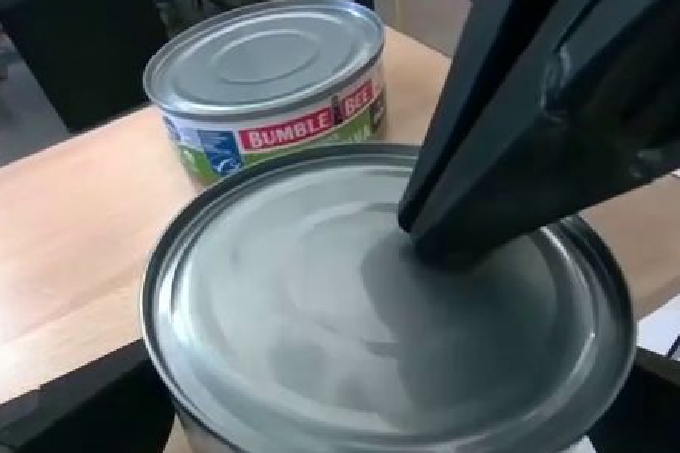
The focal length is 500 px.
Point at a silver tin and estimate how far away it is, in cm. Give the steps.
Pixel: (389, 325)
Edge pixels: (144, 337), (635, 337)
Size in pixels = 635 - 144 = 491 px
Real size ≈ 8.4 cm
Depth = focal length × real size / size in pixels = 500 × 8.4 / 491 = 8.6 cm
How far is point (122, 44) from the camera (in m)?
2.244
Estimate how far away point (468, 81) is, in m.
0.083
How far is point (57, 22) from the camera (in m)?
2.072
